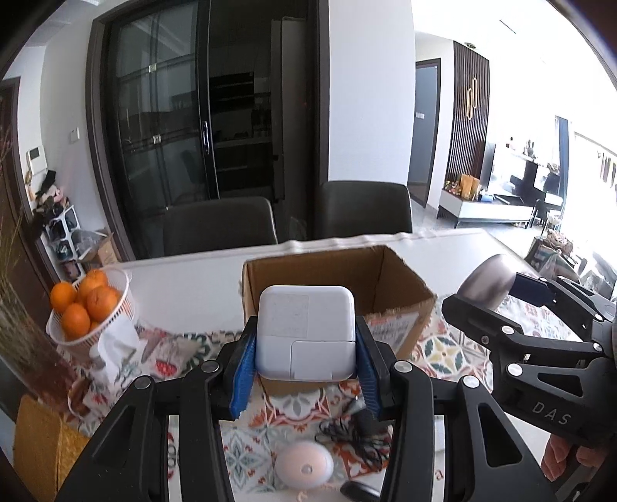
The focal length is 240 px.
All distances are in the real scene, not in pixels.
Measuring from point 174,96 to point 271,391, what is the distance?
160.3cm

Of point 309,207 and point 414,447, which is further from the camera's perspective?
point 309,207

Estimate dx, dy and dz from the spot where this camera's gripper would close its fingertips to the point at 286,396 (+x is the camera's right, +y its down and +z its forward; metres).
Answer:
(-0.029, 0.169, 0.190)

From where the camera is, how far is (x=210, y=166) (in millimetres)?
1339

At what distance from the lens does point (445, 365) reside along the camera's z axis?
0.344m

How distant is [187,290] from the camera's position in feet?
1.704

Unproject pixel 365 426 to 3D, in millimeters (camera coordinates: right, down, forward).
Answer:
(80, 216, 253)

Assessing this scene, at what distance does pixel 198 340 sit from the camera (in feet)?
1.320

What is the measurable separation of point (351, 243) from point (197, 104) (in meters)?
1.277

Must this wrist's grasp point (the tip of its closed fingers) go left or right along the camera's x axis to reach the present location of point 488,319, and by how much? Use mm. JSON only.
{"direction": "right", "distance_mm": 96}

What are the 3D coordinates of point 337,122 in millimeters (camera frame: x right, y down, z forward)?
(189, -839, 1243)

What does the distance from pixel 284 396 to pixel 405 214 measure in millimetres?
817

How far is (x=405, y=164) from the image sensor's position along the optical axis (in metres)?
1.476

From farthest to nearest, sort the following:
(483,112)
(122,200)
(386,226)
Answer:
(483,112)
(122,200)
(386,226)

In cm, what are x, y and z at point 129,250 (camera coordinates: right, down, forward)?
(-137.6, -9.3, 147.8)

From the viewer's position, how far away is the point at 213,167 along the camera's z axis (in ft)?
4.423

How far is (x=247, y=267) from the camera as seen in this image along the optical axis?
35.3cm

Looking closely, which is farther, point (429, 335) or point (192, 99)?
point (192, 99)

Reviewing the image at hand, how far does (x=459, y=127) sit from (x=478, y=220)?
1.170 metres

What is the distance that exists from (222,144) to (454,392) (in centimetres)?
347.7

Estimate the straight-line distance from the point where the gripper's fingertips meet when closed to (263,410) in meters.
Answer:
0.258

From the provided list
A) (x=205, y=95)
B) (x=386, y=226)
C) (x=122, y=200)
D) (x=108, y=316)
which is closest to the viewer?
(x=108, y=316)

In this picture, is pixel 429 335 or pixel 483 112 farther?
pixel 483 112

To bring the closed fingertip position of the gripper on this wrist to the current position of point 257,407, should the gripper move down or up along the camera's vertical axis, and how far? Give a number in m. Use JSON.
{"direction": "down", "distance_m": 0.182}

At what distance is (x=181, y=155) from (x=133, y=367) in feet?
4.638

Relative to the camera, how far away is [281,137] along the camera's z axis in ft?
4.789

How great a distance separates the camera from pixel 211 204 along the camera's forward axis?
67.6cm
